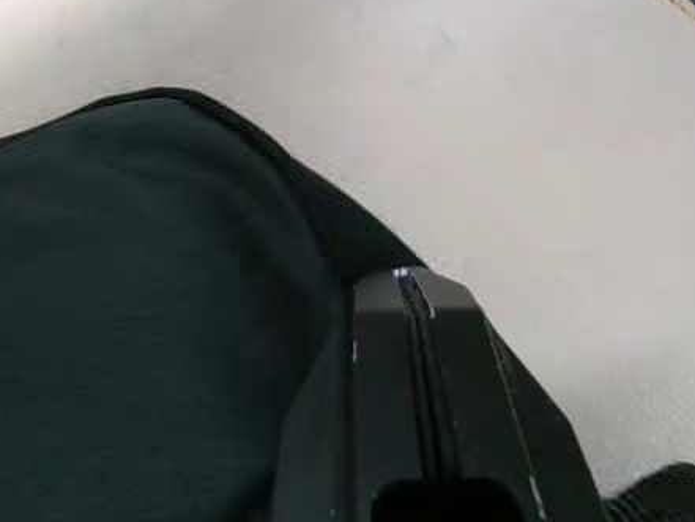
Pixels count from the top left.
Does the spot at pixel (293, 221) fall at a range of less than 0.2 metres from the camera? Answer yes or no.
yes

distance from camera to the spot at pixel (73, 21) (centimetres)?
about 20.8 centimetres

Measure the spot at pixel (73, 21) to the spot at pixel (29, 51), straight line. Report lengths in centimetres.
about 2.0 centimetres

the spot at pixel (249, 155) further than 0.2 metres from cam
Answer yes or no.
no

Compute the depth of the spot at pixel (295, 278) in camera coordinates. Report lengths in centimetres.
about 10.4 centimetres

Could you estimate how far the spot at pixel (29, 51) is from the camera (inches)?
about 8.3 inches

